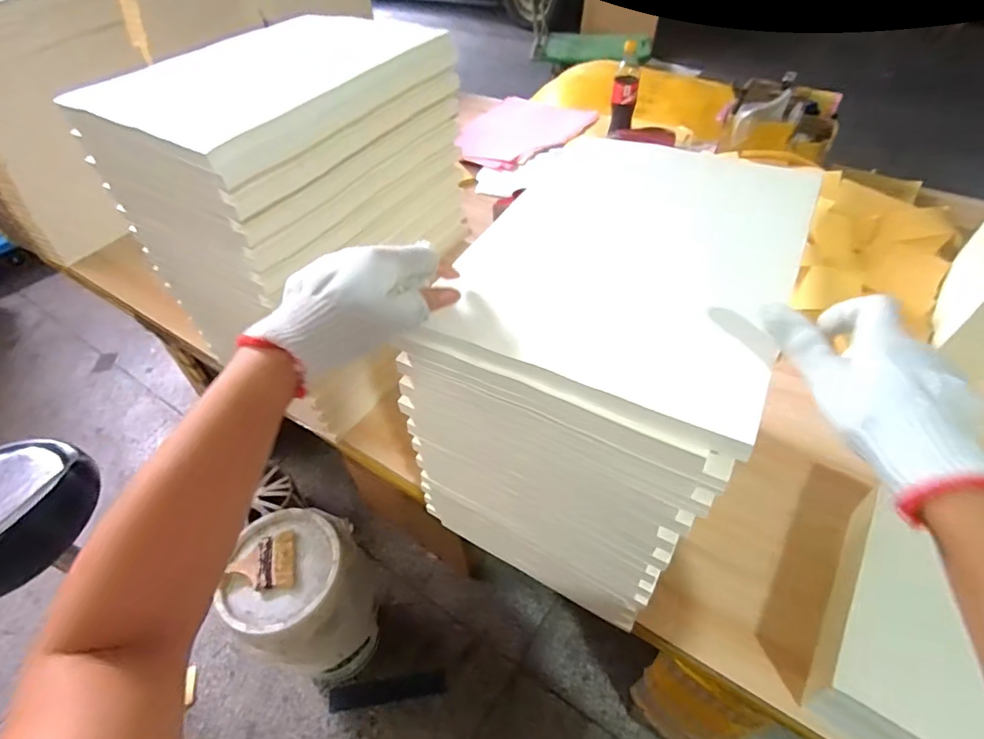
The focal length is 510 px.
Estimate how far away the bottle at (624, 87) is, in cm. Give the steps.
Opposite edges: (632, 39), (618, 133)
True span ≈ 23.0 cm
Span in the image = √((632 − 618)² + (133 − 39)²) = 95 px
Distance from the camera = focal length × true span / span in the image = 510 × 23.0 / 95 = 123.5 cm
